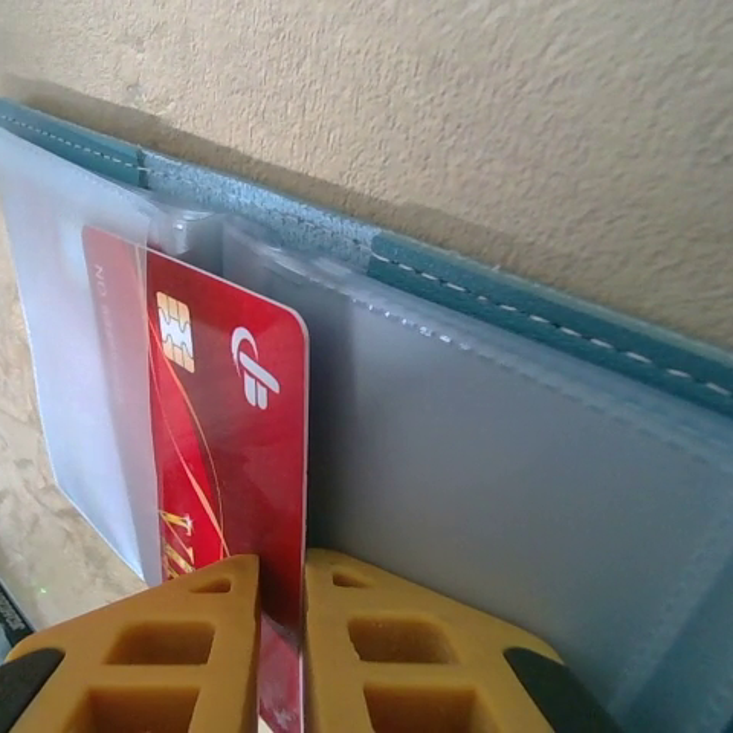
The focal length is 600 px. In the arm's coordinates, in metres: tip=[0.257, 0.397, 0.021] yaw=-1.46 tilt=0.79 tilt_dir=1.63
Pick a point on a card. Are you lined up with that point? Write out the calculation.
Card: at (232, 443)
Where the gripper would land if lowered vertically: (284, 579)
Error right in the picture ~ -0.008 m
Error up in the picture ~ 0.023 m
Picture right, in the arm's axes = (cos(yaw), sin(yaw)) = (cos(-1.46), sin(-1.46)) = (0.111, -0.994)
Picture up, in the arm's axes = (-sin(yaw), cos(yaw)) = (0.994, 0.111)
Move = error right * picture right + error up * picture up = -0.008 * (0.111, -0.994) + 0.023 * (0.994, 0.111) = (0.022, 0.011) m
New position = tip + move = (0.257, 0.397) + (0.022, 0.011) = (0.279, 0.408) m
Distance to move = sqrt(0.022**2 + 0.011**2) = 0.025 m
Lined up (within 0.02 m)? 0.025 >= 0.02, so no
